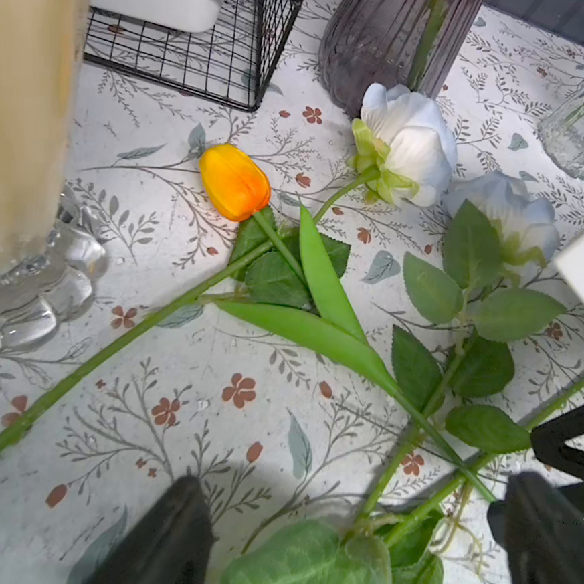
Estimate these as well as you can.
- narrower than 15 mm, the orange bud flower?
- No
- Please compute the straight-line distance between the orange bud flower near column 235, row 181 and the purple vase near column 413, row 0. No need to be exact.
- 164 mm
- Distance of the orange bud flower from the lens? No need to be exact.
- 255 mm
